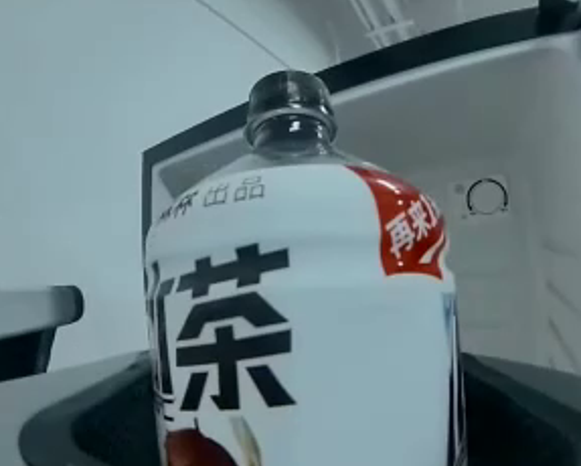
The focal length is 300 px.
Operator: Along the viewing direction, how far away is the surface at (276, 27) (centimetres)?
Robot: 156.1
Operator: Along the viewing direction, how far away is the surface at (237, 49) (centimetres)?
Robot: 125.5
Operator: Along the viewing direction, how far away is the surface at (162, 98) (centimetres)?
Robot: 91.5
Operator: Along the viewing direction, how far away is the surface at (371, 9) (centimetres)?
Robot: 183.7
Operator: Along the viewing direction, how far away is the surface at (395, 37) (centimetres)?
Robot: 220.4
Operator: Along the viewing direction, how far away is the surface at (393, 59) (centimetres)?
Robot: 16.3
